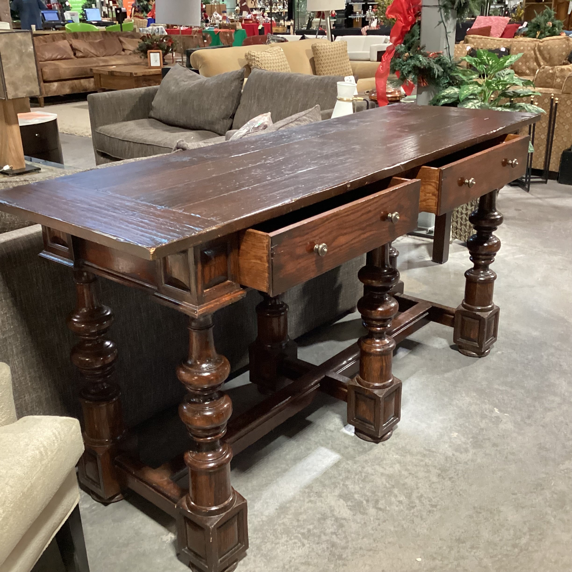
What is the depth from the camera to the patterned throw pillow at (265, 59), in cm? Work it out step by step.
Edges: (245, 58), (287, 59)
True size parallel to the image plane ≈ 31.7 cm
Size in the image = √((287 − 245)² + (59 − 58)²) = 42 px
Focal length ≈ 640 px
Depth = focal length × true size / size in the image = 640 × 31.7 / 42 = 483.0 cm
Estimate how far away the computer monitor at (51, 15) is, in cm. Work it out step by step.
Edges: (42, 15), (58, 15)
True size parallel to the image plane ≈ 33.2 cm
Size in the image = 58 − 42 = 16 px
Depth = focal length × true size / size in the image = 640 × 33.2 / 16 = 1328.0 cm
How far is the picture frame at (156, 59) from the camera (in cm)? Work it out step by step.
Edges: (155, 49), (155, 67)
True size parallel to the image plane ≈ 20.0 cm
Size in the image = 67 − 49 = 18 px
Depth = focal length × true size / size in the image = 640 × 20.0 / 18 = 711.1 cm
